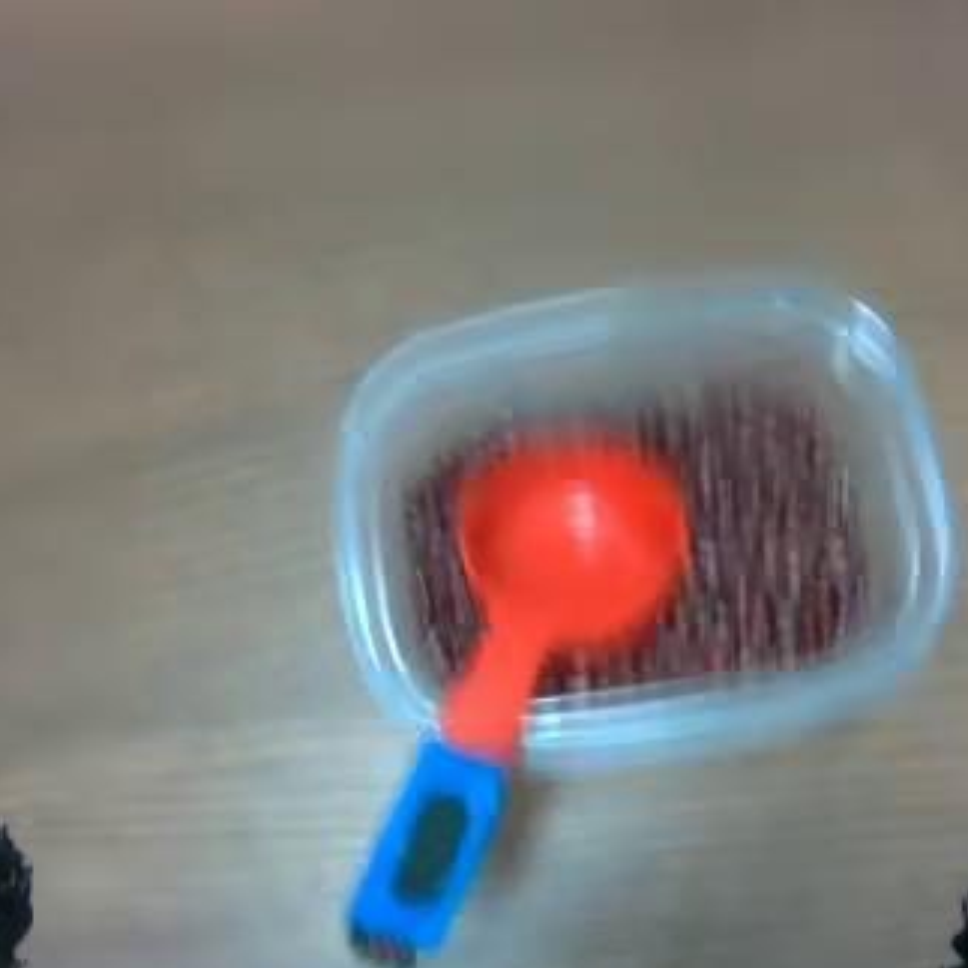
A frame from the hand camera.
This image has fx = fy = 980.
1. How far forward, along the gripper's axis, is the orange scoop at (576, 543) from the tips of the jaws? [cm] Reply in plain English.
Ignoring sideways offset, the orange scoop at (576, 543) is ahead of the fingertips along the tool axis by 19.7 cm.
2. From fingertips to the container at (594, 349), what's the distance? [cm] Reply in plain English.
Right now, the container at (594, 349) is 20.3 cm from the gripper tips.
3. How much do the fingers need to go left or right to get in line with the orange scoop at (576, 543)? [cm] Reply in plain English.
With respect to the gripper tips, the lateral displacement of the orange scoop at (576, 543) is 2.1 cm to the right.
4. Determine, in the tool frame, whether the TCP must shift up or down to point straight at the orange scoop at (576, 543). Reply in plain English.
In the gripper's frame, the vertical direction toward the orange scoop at (576, 543) is down.
